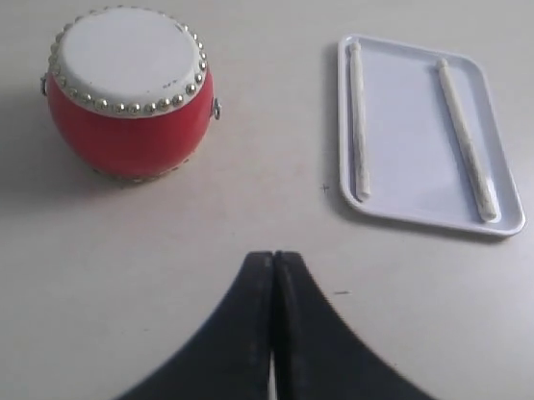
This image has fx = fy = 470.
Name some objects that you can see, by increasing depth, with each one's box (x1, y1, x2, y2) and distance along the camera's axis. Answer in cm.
red drum: [42, 6, 220, 180]; 35.9 cm
white drumstick: [349, 41, 370, 201]; 48.4 cm
white drumstick: [437, 59, 497, 221]; 49.9 cm
white tray: [339, 35, 525, 237]; 50.3 cm

